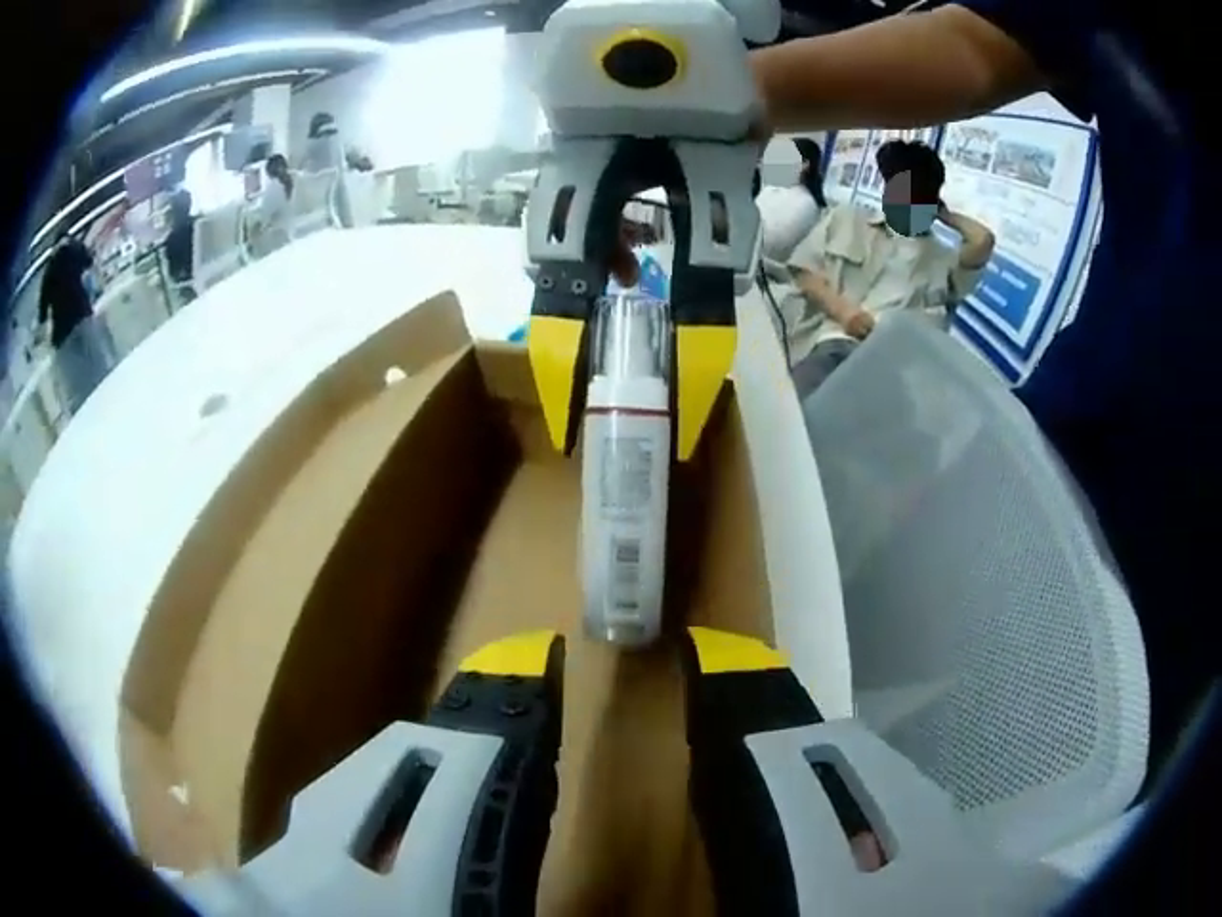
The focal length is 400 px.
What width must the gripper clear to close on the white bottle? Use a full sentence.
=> The estimated width of the white bottle is 2.7 cm.
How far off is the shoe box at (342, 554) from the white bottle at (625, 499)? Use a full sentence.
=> Going straight from the white bottle to the shoe box covers 10.8 cm.
